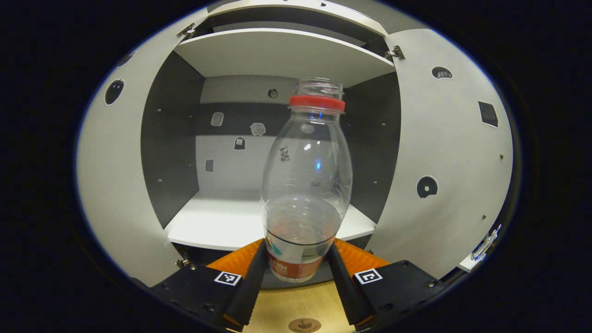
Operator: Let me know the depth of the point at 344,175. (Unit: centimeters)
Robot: 7.9
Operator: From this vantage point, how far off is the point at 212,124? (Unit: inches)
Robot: 15.8
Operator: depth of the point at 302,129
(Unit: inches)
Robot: 2.9
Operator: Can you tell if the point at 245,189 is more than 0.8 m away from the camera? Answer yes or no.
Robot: No
